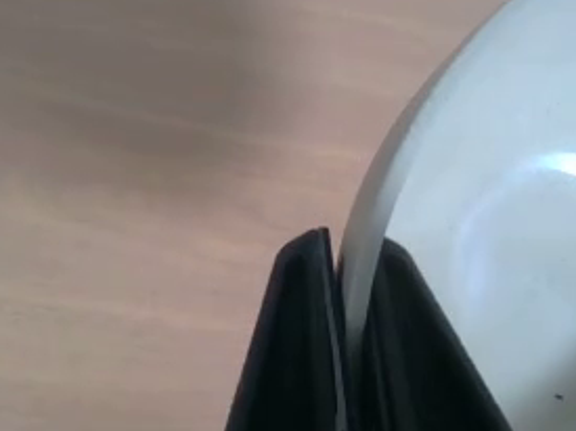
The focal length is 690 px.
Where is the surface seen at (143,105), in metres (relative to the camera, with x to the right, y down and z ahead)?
(-0.065, -0.049, 0.315)

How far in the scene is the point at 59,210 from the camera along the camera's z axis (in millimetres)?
297

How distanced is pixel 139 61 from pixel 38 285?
110 millimetres

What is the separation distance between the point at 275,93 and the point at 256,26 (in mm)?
33

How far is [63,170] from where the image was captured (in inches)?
11.81

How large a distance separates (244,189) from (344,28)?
9.7cm

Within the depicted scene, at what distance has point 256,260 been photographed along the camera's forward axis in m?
0.315

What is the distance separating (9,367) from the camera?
0.279 m

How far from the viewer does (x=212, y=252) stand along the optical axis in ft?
1.019

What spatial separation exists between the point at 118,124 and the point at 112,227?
0.046 m

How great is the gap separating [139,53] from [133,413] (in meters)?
0.160

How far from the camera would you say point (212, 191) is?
31.6 centimetres

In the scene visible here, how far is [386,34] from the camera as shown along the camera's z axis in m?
0.353

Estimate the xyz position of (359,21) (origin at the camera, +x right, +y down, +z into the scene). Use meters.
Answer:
(0.035, -0.095, 0.350)

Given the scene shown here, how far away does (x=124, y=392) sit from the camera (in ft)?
0.943

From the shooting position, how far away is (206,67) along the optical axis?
32.6 centimetres

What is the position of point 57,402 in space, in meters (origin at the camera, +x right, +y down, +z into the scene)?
(-0.096, 0.078, 0.280)

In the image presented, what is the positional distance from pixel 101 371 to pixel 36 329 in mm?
32
